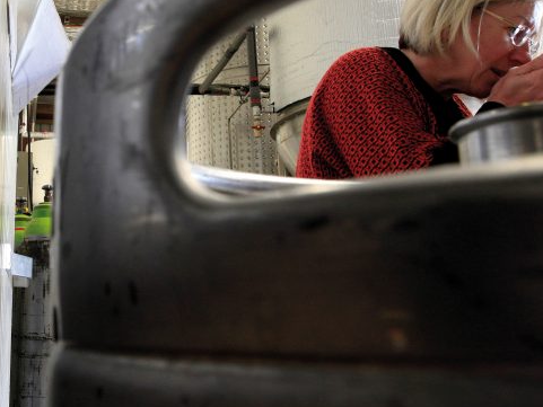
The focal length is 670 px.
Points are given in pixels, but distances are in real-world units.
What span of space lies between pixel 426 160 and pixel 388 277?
1.04 m

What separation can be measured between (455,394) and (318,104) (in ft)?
4.06

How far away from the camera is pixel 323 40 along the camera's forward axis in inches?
143

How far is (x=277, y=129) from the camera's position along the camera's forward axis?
4.02 metres

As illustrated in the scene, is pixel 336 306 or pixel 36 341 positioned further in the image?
pixel 36 341

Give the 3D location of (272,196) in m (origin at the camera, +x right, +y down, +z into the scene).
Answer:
(0.00, 0.00, 0.32)

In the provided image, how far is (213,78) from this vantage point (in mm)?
5641

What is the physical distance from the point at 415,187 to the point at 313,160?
3.88 feet

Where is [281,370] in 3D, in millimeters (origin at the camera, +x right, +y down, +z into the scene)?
(2, 74, 311)

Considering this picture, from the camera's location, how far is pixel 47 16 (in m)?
1.39

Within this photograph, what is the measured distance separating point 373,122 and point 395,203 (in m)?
1.13

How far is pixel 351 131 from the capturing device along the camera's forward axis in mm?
1428

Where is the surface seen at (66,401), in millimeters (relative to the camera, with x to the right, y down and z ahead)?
(-126, 122, 398)

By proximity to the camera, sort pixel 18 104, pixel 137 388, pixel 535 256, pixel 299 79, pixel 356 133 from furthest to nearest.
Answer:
pixel 299 79 → pixel 18 104 → pixel 356 133 → pixel 137 388 → pixel 535 256

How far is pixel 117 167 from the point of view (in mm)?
373

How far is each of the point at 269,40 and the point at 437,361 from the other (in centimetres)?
406

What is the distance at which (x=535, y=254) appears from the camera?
272 millimetres

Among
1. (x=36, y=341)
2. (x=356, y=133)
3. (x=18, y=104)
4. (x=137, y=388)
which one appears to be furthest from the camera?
(x=36, y=341)

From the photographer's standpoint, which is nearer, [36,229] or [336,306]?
[336,306]

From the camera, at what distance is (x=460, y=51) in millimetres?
1513

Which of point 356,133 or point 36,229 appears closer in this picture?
point 356,133

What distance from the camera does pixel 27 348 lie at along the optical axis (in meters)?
3.10

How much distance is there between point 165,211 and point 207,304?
54mm
